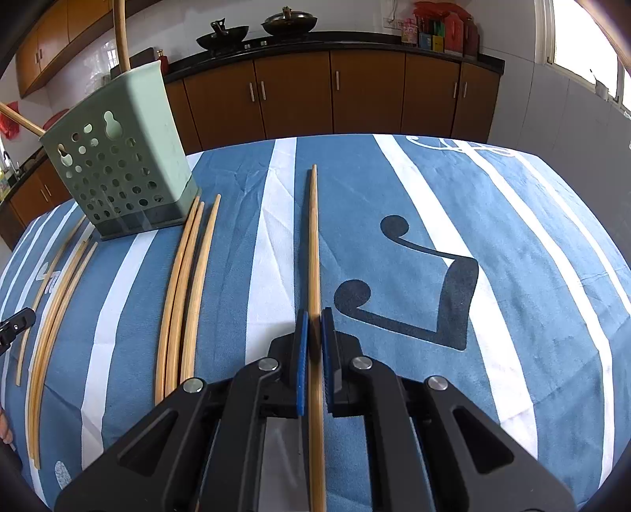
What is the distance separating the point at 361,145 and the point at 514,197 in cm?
19.4

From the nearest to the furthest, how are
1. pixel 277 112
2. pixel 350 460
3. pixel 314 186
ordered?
pixel 350 460 → pixel 314 186 → pixel 277 112

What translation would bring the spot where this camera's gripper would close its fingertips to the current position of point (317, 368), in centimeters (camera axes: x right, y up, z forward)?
(0.0, -1.8, -1.9)

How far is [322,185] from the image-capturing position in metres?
0.21

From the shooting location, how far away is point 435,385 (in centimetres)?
6.3

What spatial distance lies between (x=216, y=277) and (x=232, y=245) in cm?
2.9

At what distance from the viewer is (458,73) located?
36.22 inches

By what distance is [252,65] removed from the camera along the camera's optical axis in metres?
0.87

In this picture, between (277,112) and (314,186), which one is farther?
(277,112)

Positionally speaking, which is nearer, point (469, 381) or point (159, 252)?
point (469, 381)

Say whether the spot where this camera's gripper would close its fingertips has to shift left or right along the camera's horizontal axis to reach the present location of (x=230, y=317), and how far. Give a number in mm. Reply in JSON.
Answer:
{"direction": "left", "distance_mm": 51}

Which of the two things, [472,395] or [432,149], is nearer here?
[472,395]

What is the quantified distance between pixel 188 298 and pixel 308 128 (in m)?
1.27

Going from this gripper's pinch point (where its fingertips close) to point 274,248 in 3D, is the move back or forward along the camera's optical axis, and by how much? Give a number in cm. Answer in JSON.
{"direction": "forward", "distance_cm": 3.7}

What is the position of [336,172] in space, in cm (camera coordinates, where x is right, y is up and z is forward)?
(2.0, 8.2, 22.9)

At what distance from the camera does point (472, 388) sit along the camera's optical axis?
9.4 cm

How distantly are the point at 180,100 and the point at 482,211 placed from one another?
1.36m

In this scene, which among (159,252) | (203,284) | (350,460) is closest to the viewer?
(350,460)

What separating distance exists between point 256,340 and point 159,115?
17.6cm

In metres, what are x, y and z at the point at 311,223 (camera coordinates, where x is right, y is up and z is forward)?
(-0.003, 0.023, 0.174)

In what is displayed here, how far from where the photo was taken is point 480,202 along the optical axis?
194mm

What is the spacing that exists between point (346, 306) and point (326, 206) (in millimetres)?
91

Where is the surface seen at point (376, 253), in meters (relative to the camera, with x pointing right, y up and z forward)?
(0.041, 0.002, 0.159)

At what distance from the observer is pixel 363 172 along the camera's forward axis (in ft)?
0.75

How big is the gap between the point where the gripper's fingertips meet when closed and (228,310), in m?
0.05

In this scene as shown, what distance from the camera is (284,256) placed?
0.527ft

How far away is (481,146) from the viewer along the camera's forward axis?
0.944 ft
